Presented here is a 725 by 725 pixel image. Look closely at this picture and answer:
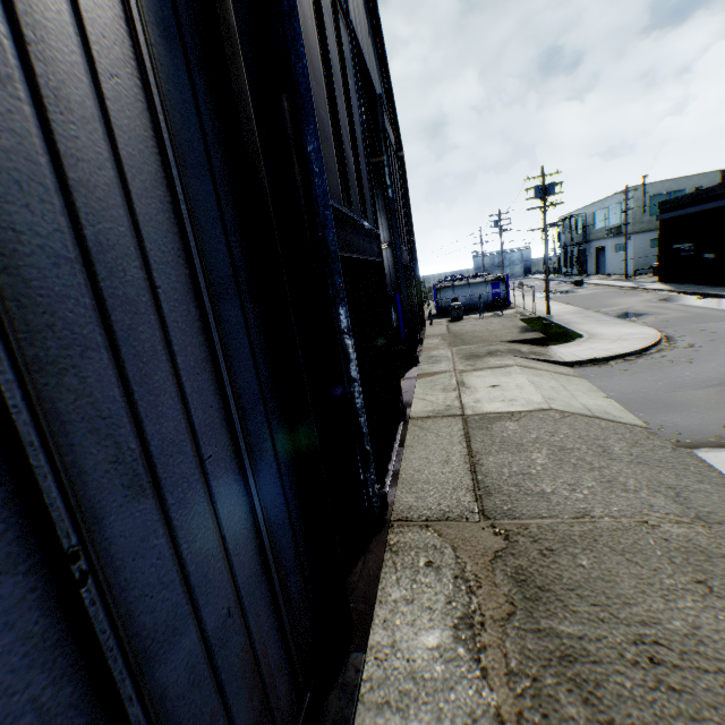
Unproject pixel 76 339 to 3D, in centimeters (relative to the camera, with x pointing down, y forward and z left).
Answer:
(-10, 159, 126)

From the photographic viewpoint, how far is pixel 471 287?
34344 mm

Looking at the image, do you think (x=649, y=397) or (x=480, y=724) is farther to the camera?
(x=649, y=397)

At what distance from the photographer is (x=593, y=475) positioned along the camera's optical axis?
6.42 metres

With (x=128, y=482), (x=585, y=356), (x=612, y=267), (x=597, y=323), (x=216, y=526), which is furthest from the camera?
(x=612, y=267)

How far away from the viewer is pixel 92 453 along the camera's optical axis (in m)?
1.61

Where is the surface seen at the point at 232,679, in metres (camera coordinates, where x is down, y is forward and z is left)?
(2.06, 2.36, 0.84)

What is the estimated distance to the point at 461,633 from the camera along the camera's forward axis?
4027 millimetres

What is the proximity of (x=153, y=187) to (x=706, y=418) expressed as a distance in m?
12.3

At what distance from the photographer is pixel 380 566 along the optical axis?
5078 mm

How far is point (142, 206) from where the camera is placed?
2.04 metres

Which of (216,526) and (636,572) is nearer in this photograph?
(216,526)

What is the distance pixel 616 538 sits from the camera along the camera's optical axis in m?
4.98

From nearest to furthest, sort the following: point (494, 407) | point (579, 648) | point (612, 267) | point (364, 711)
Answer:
1. point (364, 711)
2. point (579, 648)
3. point (494, 407)
4. point (612, 267)

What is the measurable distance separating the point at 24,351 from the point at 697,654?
225 inches

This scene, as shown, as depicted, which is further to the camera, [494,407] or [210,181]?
[494,407]

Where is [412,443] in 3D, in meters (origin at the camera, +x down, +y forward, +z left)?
(1.94, 8.70, -1.21)

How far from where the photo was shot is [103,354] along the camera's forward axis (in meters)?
1.71

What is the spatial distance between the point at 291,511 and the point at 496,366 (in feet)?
39.4

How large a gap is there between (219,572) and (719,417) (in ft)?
39.0

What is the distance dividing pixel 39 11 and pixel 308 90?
145 inches

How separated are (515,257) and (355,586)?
82.5 meters

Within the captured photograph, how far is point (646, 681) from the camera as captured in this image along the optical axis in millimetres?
3332
